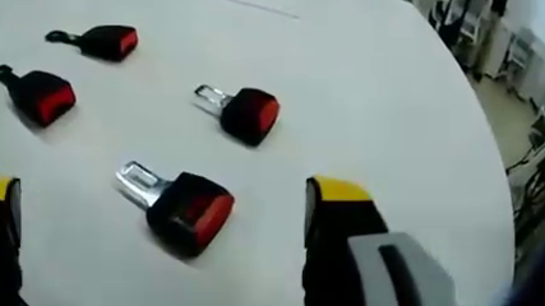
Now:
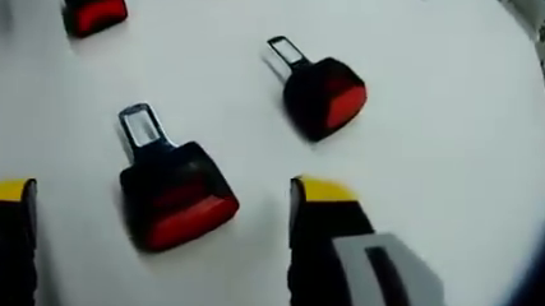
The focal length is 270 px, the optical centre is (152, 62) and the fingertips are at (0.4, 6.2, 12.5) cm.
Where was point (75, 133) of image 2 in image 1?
[84, 201]
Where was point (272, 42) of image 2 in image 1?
[198, 91]
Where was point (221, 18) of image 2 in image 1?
[149, 83]
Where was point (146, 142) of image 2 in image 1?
[150, 185]
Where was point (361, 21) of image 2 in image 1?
[255, 54]
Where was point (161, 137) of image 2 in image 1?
[157, 178]
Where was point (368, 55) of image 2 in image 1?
[272, 77]
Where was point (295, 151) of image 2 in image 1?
[243, 155]
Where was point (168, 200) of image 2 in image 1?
[190, 213]
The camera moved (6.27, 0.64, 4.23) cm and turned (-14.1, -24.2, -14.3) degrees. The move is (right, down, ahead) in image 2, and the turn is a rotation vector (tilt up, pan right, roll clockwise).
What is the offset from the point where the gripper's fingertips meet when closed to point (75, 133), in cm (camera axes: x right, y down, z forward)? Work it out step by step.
In image 1: (84, 201)
Lens distortion: too large to triangulate
Depth by eye ~ 16.9 cm
Right of the camera ~ -5.0 cm
Down from the camera ~ 4.6 cm
From the fingertips = (right, down, depth) - fingertips = (-5.0, 4.6, 16.9) - (0.4, 6.2, 12.5) = (-5.4, -1.6, 4.4) cm
If I closed now, would that point be between the fingertips? no
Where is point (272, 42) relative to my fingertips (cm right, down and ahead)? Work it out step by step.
In image 1: (198, 91)
Lens distortion: too large to triangulate
Depth by eye ~ 19.4 cm
Right of the camera ~ 9.3 cm
Down from the camera ~ -1.6 cm
From the fingertips = (right, down, depth) - fingertips = (9.3, -1.6, 19.4) - (0.4, 6.2, 12.5) = (8.9, -7.8, 6.9) cm
If I closed now, would that point be between the fingertips? no
